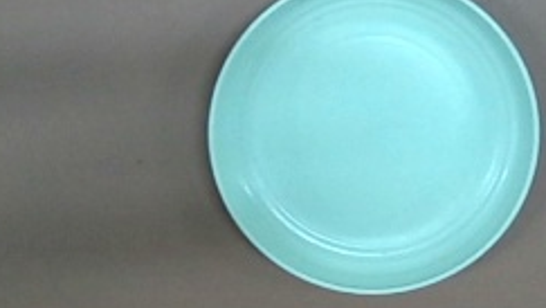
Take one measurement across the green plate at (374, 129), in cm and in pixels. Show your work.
Physical size: about 19.5 cm
Opposite edges: (210, 132), (538, 132)
Size in the image = 538 - 210 = 328 px
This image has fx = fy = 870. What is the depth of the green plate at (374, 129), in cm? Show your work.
Distance = focal length * physical size / size in the image = 870 * 19.5 / 328 = 51.7 cm
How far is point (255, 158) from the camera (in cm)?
52.3
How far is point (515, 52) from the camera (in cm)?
50.4
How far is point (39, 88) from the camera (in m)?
0.523
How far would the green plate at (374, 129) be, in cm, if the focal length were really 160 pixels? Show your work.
Distance = focal length * physical size / size in the image = 160 * 19.5 / 328 = 9.5 cm
